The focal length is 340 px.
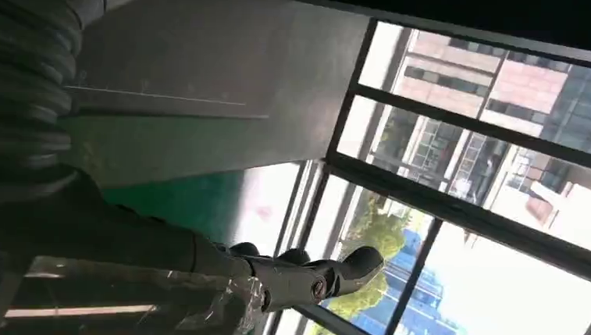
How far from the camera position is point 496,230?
2.132 meters

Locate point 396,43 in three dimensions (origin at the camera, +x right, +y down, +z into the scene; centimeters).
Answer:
(71.4, -87.4, 236.9)

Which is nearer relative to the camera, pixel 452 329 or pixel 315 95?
pixel 315 95

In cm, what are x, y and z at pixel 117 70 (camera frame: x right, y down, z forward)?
(-12.3, -6.7, 23.3)

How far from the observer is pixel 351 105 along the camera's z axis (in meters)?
2.516

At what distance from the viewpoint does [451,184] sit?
2275mm

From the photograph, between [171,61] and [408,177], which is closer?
[171,61]

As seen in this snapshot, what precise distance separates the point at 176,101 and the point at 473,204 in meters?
2.304

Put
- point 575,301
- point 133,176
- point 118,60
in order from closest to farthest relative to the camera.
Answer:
point 118,60 → point 133,176 → point 575,301

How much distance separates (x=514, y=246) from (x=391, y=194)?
816mm

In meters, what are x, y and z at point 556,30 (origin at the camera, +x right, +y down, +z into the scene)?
(0.209, -0.110, 0.267)

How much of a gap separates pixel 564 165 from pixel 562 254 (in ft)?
1.788

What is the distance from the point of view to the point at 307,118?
0.608 metres

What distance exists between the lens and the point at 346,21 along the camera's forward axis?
22.63 inches

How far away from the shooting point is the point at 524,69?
6.778ft

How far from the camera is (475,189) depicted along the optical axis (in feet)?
7.267

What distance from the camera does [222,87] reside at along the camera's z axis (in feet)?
1.102

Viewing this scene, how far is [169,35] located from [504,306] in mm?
2598

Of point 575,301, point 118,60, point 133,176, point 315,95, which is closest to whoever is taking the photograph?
point 118,60

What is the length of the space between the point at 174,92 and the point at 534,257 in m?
2.449

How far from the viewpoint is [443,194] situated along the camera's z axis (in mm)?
2267

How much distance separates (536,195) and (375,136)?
1081mm
